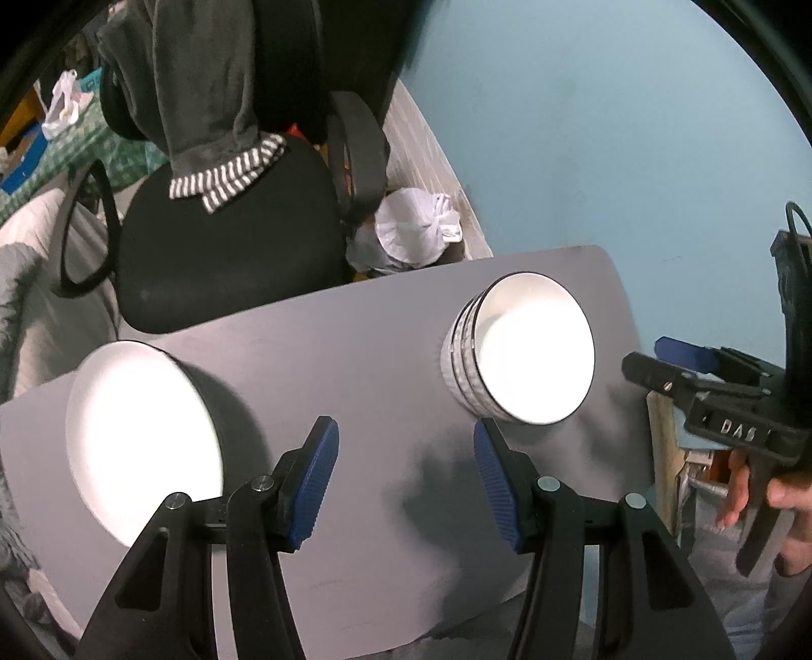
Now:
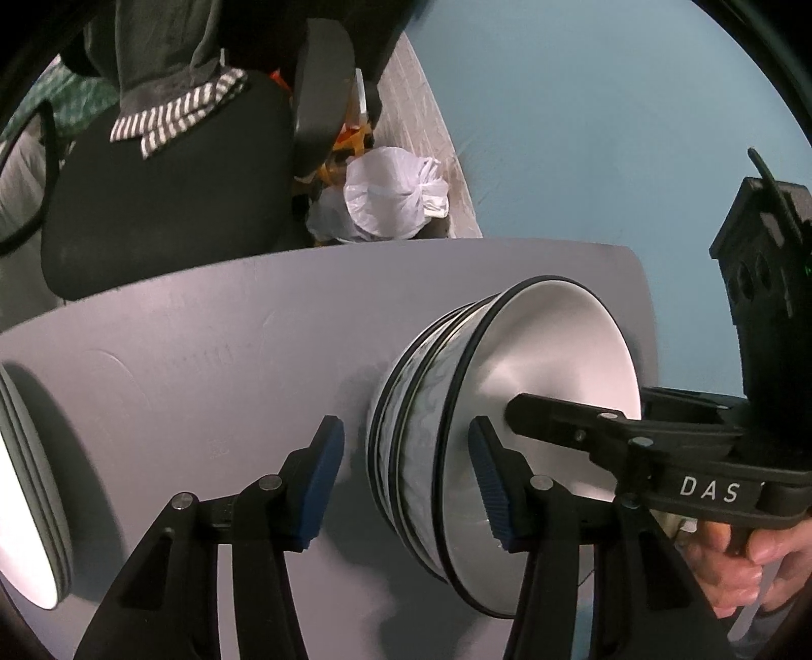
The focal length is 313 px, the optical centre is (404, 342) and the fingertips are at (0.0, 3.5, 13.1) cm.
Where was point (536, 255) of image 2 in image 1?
[526, 261]
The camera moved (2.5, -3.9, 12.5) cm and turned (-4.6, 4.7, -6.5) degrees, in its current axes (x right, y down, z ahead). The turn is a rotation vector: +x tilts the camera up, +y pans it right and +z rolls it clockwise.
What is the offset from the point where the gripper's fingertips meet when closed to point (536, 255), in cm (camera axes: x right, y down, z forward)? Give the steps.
Match in image 1: (526, 261)
Lens distortion: too large to triangulate
Estimated depth ≈ 19.8 cm
Right of the camera ≈ 9.2 cm
Down from the camera ≈ -6.1 cm
Offset = (right, down, depth) - fingertips = (9.2, -6.1, 19.8) - (0.0, 3.5, 13.1) = (9.2, -9.6, 6.7) cm
Is that point where the fingertips would close? no
